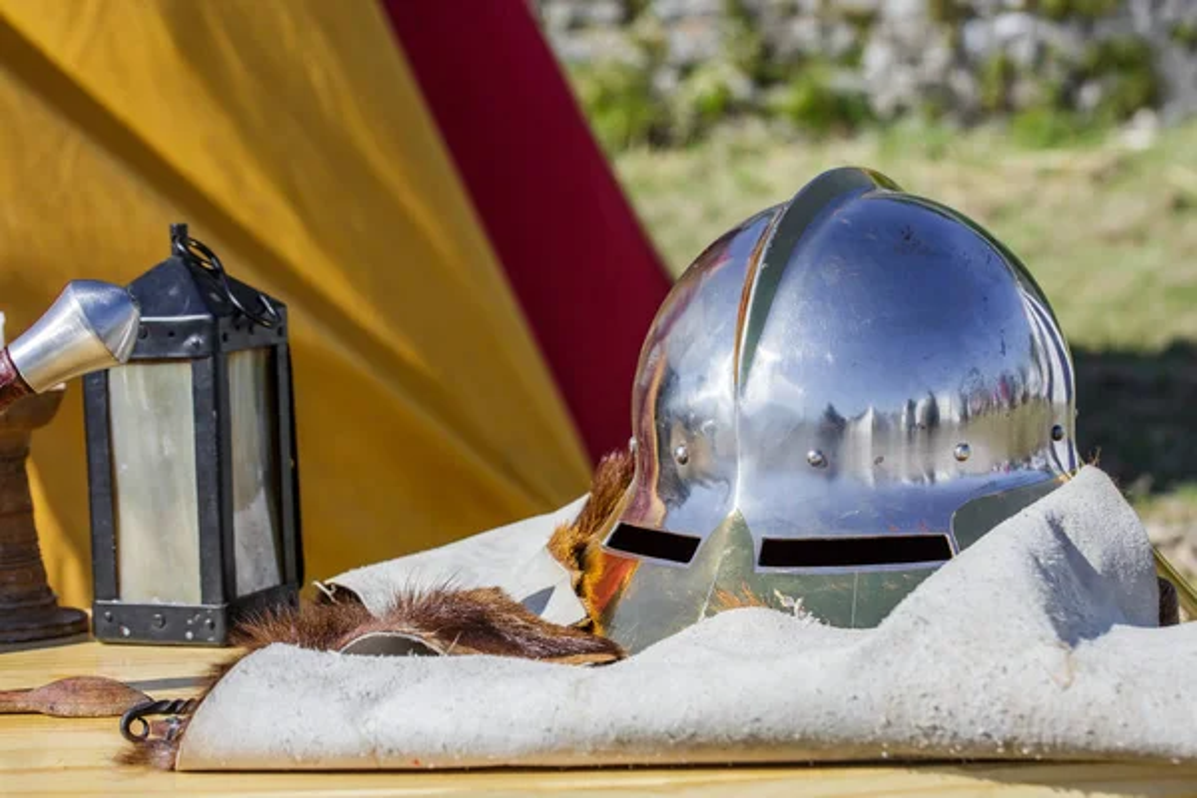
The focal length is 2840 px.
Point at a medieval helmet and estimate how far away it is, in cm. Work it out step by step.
Pixel: (830, 411)
Edges: (599, 619), (1010, 256)
Apparent size = sqrt((1010 - 599)**2 + (619 - 256)**2) = 548 px
Actual size ~ 32.0 cm
Distance = focal length * actual size / apparent size = 2840 * 32.0 / 548 = 165.8 cm
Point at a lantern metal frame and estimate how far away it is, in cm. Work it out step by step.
Pixel: (212, 455)
Edges: (184, 232), (184, 643)
Apparent size = 643 - 232 = 411 px
Actual size ~ 26.1 cm
Distance = focal length * actual size / apparent size = 2840 * 26.1 / 411 = 180.4 cm
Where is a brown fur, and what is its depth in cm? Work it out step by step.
Pixel: (413, 619)
Edges: (118, 755), (613, 643)
Apparent size = sqrt((613 - 118)**2 + (755 - 643)**2) = 508 px
Actual size ~ 29.0 cm
Distance = focal length * actual size / apparent size = 2840 * 29.0 / 508 = 162.1 cm
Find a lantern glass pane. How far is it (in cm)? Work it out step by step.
Pixel: (254, 469)
Edges: (252, 350), (258, 589)
Apparent size = sqrt((258 - 252)**2 + (589 - 350)**2) = 239 px
Actual size ~ 15.5 cm
Distance = focal length * actual size / apparent size = 2840 * 15.5 / 239 = 184.2 cm
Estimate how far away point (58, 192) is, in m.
2.202
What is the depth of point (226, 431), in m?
1.805
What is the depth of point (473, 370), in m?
2.452
